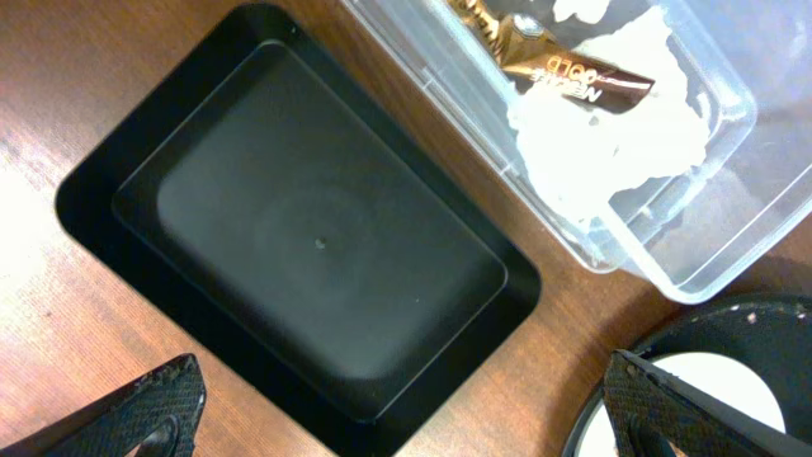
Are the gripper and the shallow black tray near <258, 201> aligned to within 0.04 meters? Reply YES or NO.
NO
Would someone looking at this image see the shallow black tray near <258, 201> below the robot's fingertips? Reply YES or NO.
NO.
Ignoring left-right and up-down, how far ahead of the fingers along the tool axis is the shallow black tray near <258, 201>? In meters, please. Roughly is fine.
Approximately 0.20 meters.
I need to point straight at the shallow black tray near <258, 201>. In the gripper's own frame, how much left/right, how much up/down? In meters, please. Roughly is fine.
Left 0.11 meters / down 0.04 meters.
